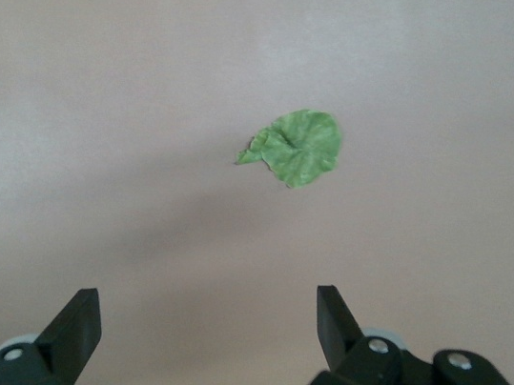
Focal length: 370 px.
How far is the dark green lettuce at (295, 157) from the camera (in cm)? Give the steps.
Actual size ≈ 10.0 cm
Edges: (274, 121), (309, 182)
Size in the image = √((309 − 274)² + (182 − 121)²) = 70 px
Distance from the camera = focal length × actual size / size in the image = 370 × 10.0 / 70 = 52.9 cm
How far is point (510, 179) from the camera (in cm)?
50.3
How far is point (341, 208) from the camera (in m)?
0.528
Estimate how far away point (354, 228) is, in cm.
53.1
